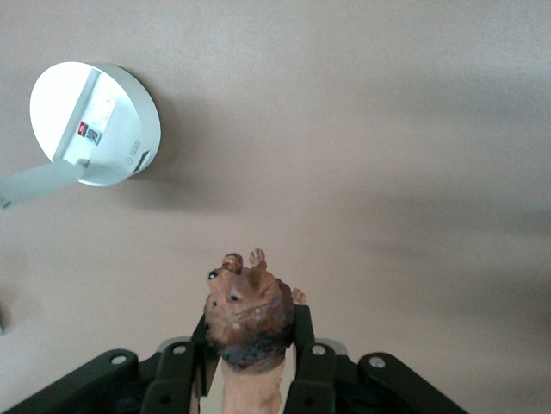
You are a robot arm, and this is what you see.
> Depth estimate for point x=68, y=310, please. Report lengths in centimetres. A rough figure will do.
47 centimeters.
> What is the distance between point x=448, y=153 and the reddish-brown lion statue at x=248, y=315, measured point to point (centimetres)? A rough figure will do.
Straight line: 27 centimeters.
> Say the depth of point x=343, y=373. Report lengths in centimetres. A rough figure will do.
Maybe 11 centimeters.
